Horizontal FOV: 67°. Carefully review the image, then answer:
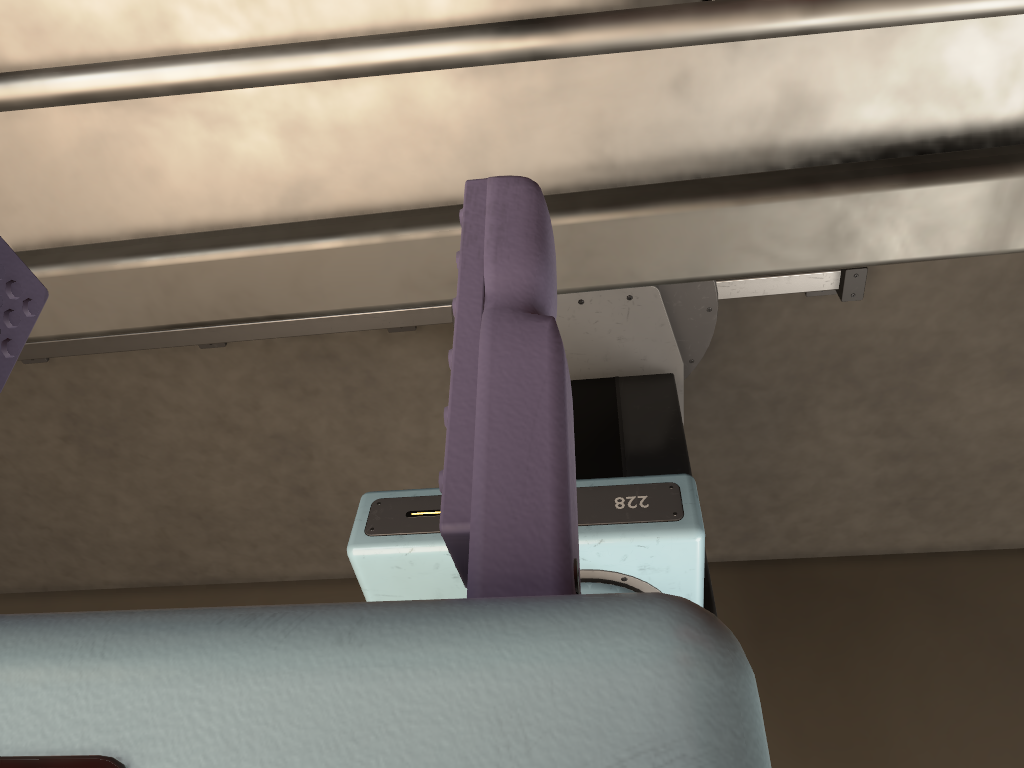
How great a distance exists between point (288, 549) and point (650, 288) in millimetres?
1329

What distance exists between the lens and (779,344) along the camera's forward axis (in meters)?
1.579

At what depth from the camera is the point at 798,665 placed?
1756mm

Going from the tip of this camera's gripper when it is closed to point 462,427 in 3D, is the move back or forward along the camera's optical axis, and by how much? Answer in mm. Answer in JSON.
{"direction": "back", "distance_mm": 32}

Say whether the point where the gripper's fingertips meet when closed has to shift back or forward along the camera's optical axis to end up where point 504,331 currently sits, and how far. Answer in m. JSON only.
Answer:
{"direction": "back", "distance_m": 0.025}

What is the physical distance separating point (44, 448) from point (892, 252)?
1983mm

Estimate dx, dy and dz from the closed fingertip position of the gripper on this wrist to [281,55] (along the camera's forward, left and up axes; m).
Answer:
(0.317, 0.122, 0.159)

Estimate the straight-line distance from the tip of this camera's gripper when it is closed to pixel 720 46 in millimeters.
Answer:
381

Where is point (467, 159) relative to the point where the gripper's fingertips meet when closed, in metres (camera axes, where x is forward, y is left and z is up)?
(0.369, 0.021, 0.116)

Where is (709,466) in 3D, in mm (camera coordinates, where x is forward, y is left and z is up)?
(1801, -460, -192)

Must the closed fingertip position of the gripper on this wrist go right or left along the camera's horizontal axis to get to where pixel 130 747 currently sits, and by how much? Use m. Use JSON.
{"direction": "left", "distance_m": 0.021}

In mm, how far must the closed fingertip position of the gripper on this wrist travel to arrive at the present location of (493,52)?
345

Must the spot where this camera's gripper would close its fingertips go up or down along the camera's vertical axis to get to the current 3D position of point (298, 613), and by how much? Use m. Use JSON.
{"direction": "down", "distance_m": 0.043}

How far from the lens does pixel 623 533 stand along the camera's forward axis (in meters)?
0.674

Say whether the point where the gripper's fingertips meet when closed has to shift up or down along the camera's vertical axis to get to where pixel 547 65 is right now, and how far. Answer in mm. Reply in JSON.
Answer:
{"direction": "up", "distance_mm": 160}

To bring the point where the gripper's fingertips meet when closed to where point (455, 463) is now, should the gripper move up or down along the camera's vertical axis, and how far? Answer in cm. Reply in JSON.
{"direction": "down", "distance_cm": 3.3}

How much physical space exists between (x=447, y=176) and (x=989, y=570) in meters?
1.925

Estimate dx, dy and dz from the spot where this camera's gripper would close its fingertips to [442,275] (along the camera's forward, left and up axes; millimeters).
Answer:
(382, 38, 45)

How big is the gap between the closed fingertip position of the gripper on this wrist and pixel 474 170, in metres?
0.390

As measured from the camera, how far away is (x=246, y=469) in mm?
1892
